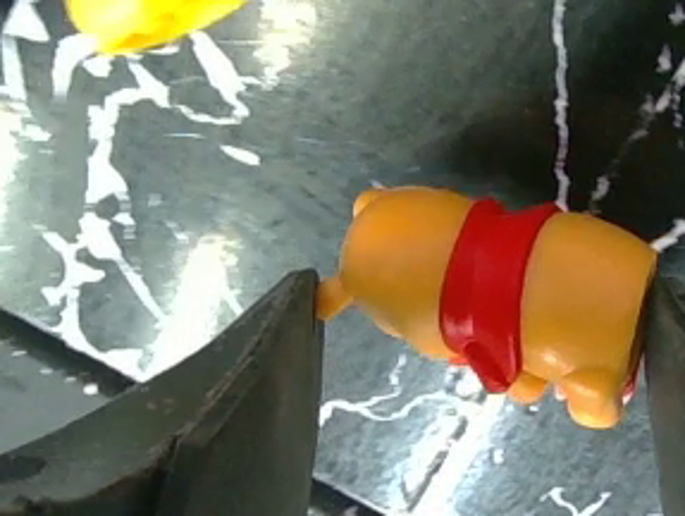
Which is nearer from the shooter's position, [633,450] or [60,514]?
[60,514]

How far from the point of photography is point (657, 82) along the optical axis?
137 millimetres

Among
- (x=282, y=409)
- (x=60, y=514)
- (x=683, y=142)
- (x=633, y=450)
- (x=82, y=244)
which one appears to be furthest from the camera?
(x=82, y=244)

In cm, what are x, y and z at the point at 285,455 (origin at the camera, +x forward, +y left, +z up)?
(12.1, 0.7, -2.4)

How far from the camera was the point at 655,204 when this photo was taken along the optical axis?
0.147 meters

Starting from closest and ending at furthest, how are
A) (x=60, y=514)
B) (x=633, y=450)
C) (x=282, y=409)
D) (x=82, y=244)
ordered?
(x=60, y=514) → (x=282, y=409) → (x=633, y=450) → (x=82, y=244)

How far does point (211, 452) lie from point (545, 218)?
63mm

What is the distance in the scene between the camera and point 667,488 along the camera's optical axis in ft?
0.421

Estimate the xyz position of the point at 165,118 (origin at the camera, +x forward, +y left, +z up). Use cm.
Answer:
(17.5, 3.1, 2.6)

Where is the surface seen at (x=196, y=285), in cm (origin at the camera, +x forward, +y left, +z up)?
(19.2, 2.8, -0.5)

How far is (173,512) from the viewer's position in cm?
8.2

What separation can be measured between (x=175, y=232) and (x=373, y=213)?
58 millimetres

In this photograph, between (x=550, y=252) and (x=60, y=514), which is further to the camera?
(x=550, y=252)

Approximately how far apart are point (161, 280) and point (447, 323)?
0.079 metres

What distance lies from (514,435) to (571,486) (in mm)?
16

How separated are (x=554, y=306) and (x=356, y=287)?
3.1 cm

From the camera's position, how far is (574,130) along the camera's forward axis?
0.146 m

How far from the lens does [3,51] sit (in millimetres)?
181

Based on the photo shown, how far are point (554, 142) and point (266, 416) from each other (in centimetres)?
6.8

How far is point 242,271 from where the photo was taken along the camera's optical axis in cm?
18.6

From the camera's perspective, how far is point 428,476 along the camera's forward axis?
195 millimetres

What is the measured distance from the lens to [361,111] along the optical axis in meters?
0.159

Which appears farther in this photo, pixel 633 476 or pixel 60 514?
pixel 633 476
